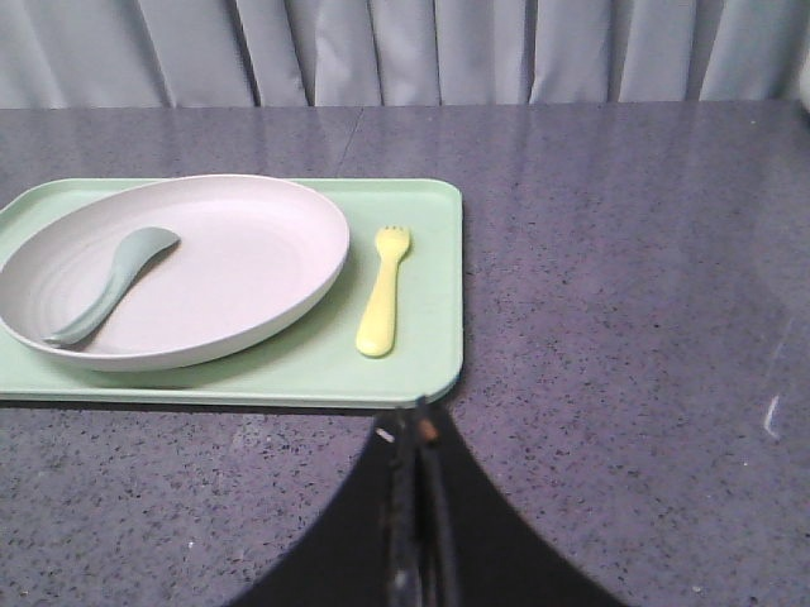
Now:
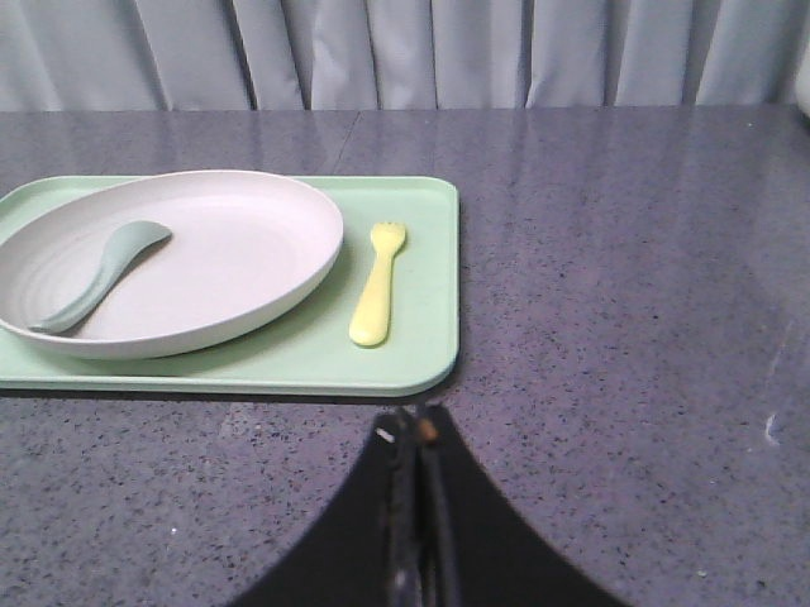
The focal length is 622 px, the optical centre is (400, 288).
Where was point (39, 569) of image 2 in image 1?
[64, 582]
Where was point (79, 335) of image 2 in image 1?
[91, 346]
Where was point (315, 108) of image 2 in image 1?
[319, 104]
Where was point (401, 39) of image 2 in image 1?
[405, 35]
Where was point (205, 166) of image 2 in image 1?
[210, 166]
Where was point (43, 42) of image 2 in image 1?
[46, 39]
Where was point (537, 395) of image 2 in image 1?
[539, 407]
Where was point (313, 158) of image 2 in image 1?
[317, 158]
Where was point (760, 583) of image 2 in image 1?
[752, 599]
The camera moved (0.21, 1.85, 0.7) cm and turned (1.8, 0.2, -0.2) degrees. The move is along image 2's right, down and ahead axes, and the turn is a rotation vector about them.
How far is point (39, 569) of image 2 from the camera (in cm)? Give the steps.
Same point in image 1: (64, 582)
Lens distortion: small
With the camera's turn undone = (64, 582) rotated by (-1.8, -0.2, 0.2) degrees = (55, 606)
Parallax in y = 606 − 569 = 37 px
Pixels from centre = 606 − 288 = 318 px
Depth = (focal length × move down − pixels from centre × move ahead) / parallax = (622 × 1.85 − 318 × 0.7) / 37 = (1150.7 − 222.6) / 37 = 928.1 / 37 = 25.1 cm
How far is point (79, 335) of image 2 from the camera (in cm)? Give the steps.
Same point in image 1: (91, 346)
Lens distortion: small
With the camera's turn undone = (91, 346) rotated by (-1.8, -0.2, 0.2) degrees = (87, 365)
Parallax in y = 365 − 335 = 30 px
Pixels from centre = 365 − 288 = 77 px
Depth = (focal length × move down − pixels from centre × move ahead) / parallax = (622 × 1.85 − 77 × 0.7) / 30 = (1150.7 − 53.9) / 30 = 1096.8 / 30 = 36.6 cm
